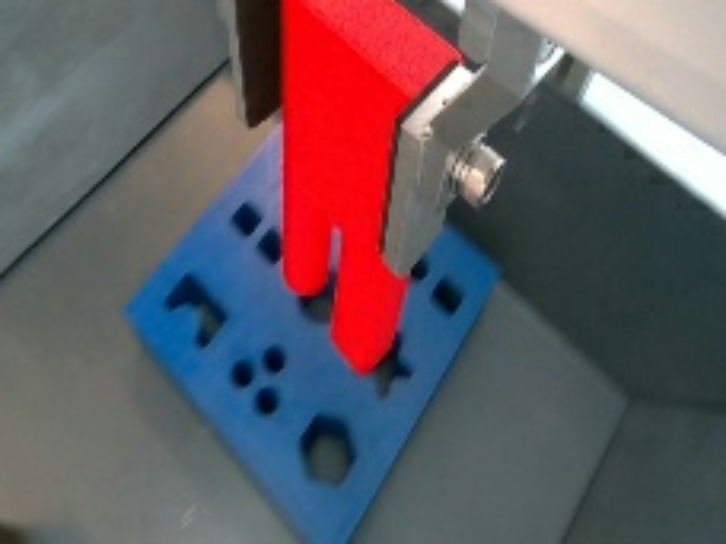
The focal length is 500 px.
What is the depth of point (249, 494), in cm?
41.0
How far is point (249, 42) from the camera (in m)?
0.14
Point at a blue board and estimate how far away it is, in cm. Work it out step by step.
Pixel: (256, 357)
Endpoints: (164, 265), (419, 415)
Span in pixels = √((419 - 164)² + (415 - 265)²) = 296 px
Physical span ≈ 23.3 cm
Distance from the camera = focal length · physical span / span in pixels = 500 · 23.3 / 296 = 39.4 cm
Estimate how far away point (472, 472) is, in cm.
41.3
